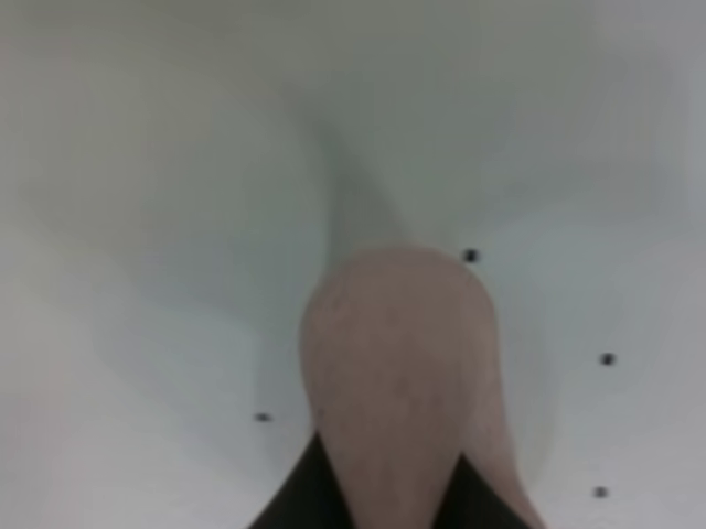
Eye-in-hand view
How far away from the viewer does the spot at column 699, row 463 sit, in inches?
3.5 inches or so.
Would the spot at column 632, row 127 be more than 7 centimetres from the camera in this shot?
Yes.
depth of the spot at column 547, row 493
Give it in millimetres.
It's about 145 millimetres away.
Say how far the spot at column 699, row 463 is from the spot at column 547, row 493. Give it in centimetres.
approx 6.0 centimetres
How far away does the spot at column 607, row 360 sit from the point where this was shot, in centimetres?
That's 13.8 centimetres.
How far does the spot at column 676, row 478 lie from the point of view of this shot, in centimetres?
9.5 centimetres or so.
